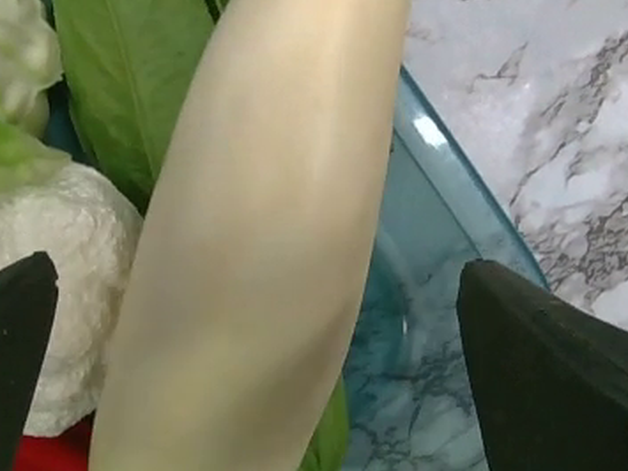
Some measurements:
- Is the pale long vegetable at (285, 75) nearer to the point the photo was taken from than point (425, 43)? Answer yes or no.
= Yes.
- Depth reading at point (200, 192), in inches? A rough figure will do. Just the number.
= 6
- what depth is point (457, 208) at
I need it in inches. A rough figure will do. Just the number.
= 9
- how about point (96, 351), is it farther than 10 in from the camera
Answer yes or no.
= No.
- What's the camera's distance to point (312, 392), in inches? A rough figure will do. Just the number.
= 7
- What's the range from the camera to point (220, 43), in inches? A rough figure will do. Just the number.
= 6
- Can you tell if point (98, 344) is more than 6 in away from the camera? Answer yes or no.
= Yes.
